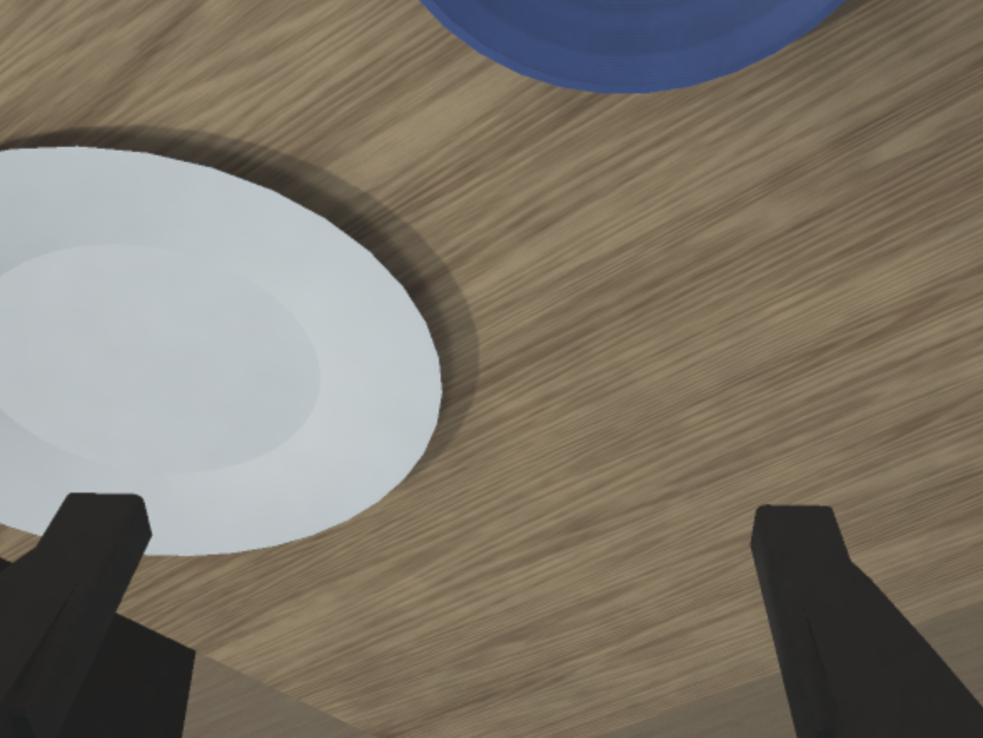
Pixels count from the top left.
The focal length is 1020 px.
(1) Check whether the plate seen at (127,348) lies right of the TCP. Answer yes or no.
Solution: no
(2) From this vantage point, how far off is the plate seen at (127,348)? Round it. Use a full sentence.
Solution: The depth of the plate seen at (127,348) is 0.41 m.
(3) Forward distance along the gripper's axis, fingertips to pixel (459,308)? Round it. Use a full sentence.
Solution: Ignoring sideways offset, pixel (459,308) is ahead of the fingertips along the gripper's pointing direction by 0.26 m.
